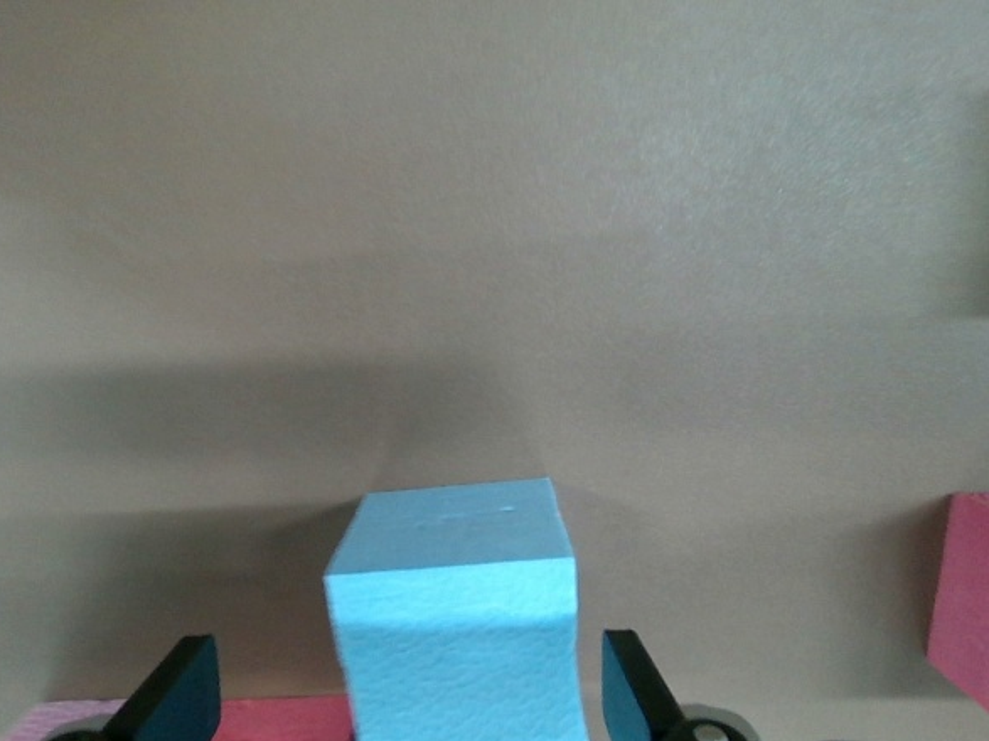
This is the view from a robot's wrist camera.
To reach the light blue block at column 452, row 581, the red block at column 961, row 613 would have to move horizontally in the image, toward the left.
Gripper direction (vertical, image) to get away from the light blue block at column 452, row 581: down.
